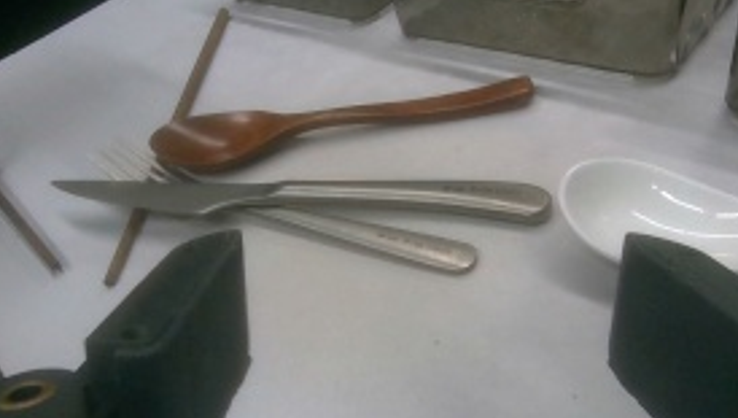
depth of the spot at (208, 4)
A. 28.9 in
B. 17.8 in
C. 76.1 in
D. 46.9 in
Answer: B
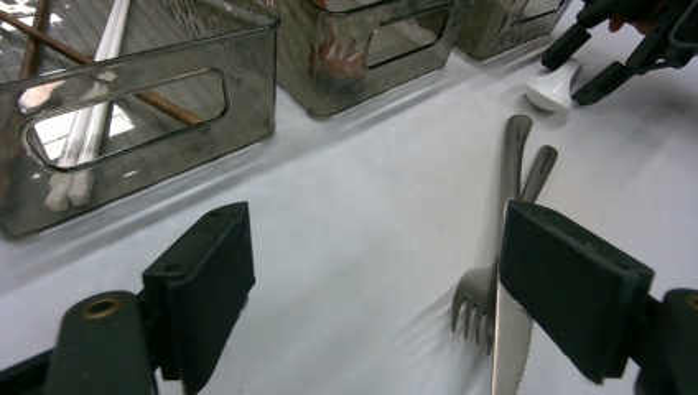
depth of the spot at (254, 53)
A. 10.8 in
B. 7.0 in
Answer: B
